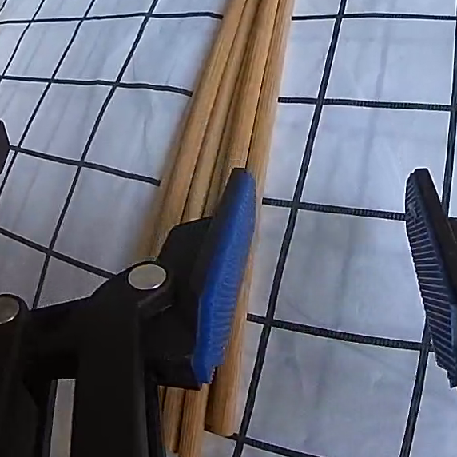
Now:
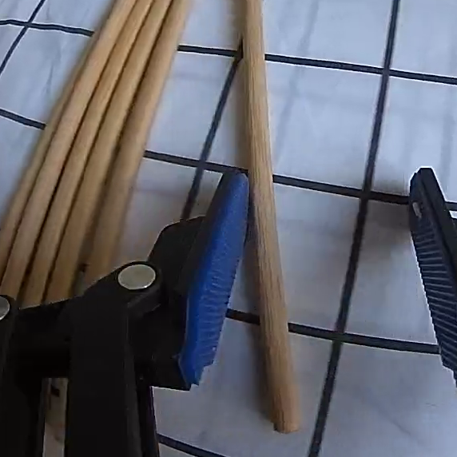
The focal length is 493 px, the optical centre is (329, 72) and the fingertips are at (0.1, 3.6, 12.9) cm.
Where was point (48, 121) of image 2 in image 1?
[156, 175]
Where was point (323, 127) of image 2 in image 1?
[401, 162]
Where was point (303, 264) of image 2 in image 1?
[390, 286]
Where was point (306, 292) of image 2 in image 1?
[393, 310]
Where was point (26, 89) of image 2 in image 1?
[123, 145]
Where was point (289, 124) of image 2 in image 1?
[371, 162]
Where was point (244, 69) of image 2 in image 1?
[326, 114]
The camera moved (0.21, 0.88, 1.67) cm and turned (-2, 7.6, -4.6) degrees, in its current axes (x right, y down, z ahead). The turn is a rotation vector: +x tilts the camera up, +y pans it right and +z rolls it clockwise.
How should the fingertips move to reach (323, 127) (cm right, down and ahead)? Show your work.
In image 1: (401, 162)
Lens distortion: too large to triangulate
Depth ≈ 13.9 cm
Right of the camera = (x − centre x) × depth ÷ focal length = (323 − 329) × 13.9 ÷ 493 = -0.2 cm
Down from the camera = (y − centre y) × depth ÷ focal length = (127 − 72) × 13.9 ÷ 493 = 1.6 cm
Offset = (right, down, depth) − fingertips = (-0.2, 1.6, 13.9) − (0.1, 3.6, 12.9) = (-0.3, -2.0, 1.0) cm
Between the fingers? maybe
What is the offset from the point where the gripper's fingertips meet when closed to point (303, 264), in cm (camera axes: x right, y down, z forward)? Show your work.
In image 1: (390, 286)
Lens distortion: too large to triangulate
Depth ≈ 11.7 cm
Right of the camera ≈ -0.7 cm
Down from the camera ≈ 4.8 cm
Offset = (right, down, depth) − fingertips = (-0.7, 4.8, 11.7) − (0.1, 3.6, 12.9) = (-0.8, 1.2, -1.2) cm
Between the fingers? yes
